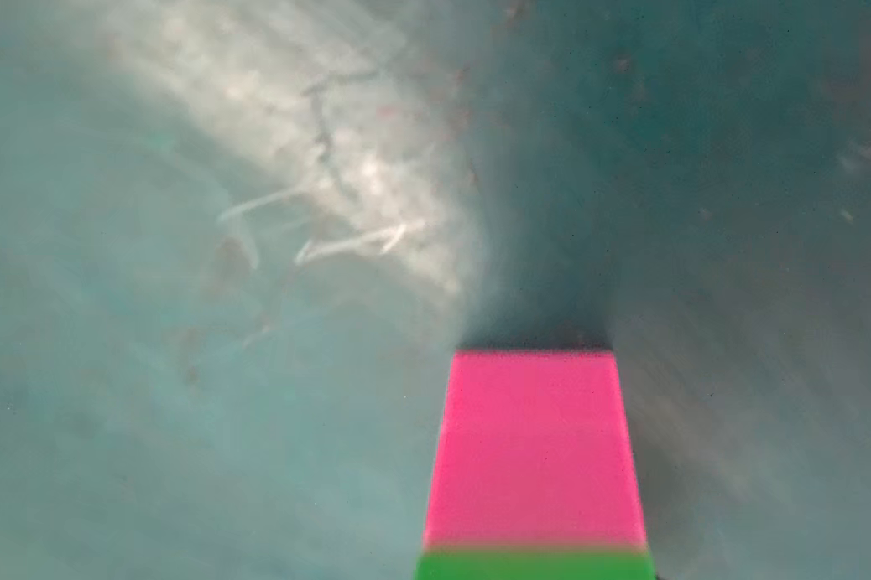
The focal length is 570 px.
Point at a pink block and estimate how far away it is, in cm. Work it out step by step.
Pixel: (535, 481)
Opposite edges: (438, 450), (630, 450)
Size in pixels = 630 - 438 = 192 px
Physical size: about 3.1 cm
Depth = focal length * physical size / size in pixels = 570 * 3.1 / 192 = 9.2 cm
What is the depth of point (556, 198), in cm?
9.5
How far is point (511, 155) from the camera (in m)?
0.091
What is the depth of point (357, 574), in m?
0.150
